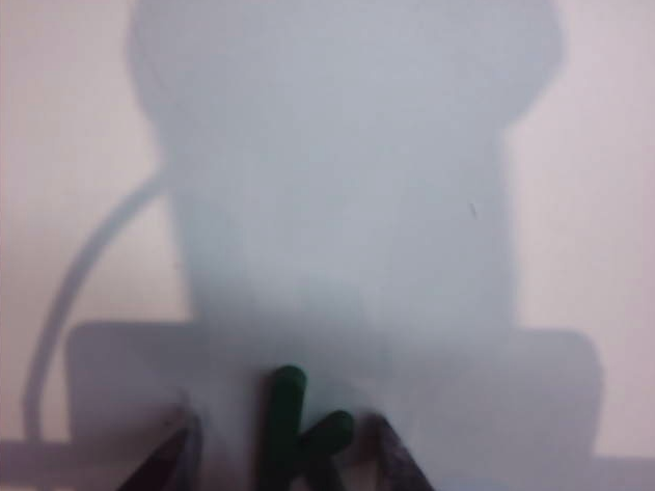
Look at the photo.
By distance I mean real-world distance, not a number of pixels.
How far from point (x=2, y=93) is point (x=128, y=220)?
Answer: 1.3 inches
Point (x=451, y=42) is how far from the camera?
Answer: 3.4 inches
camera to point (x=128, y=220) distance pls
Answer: 3.7 inches
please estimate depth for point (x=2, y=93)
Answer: 3.6 inches
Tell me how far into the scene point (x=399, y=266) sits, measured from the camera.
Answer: 3.7 inches
